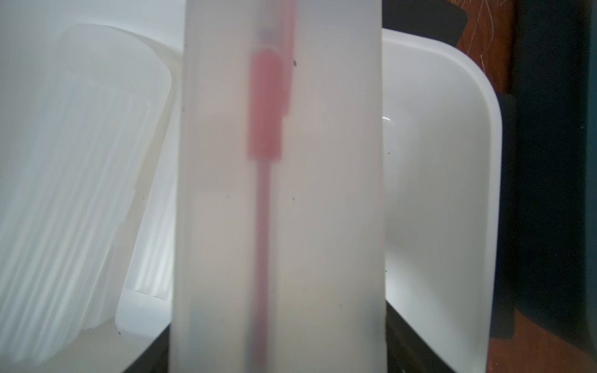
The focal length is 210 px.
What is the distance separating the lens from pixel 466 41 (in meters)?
0.21

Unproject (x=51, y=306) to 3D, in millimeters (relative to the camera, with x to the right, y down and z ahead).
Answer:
(-172, 83, 151)

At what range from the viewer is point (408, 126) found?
175 mm

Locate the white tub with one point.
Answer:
(452,194)

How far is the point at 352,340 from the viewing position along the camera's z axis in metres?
0.07

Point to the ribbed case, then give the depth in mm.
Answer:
(71, 194), 160 mm

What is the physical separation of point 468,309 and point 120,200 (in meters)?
0.26

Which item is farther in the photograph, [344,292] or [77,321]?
[77,321]

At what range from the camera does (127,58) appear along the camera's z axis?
0.16 metres

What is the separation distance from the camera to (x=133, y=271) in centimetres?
16.8

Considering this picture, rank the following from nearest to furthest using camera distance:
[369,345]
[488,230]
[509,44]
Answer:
[369,345] < [488,230] < [509,44]

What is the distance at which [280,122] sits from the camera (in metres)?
0.07

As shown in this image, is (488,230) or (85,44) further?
(85,44)

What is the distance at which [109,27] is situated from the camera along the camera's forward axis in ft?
0.51

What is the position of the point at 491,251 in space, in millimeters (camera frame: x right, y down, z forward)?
(122, 38, 126)

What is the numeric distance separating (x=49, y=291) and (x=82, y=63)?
15.9 centimetres

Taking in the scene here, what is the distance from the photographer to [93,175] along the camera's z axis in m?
0.16

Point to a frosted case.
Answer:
(280, 209)

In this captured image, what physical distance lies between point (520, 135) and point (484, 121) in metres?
0.10

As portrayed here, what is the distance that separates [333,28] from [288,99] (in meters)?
0.03
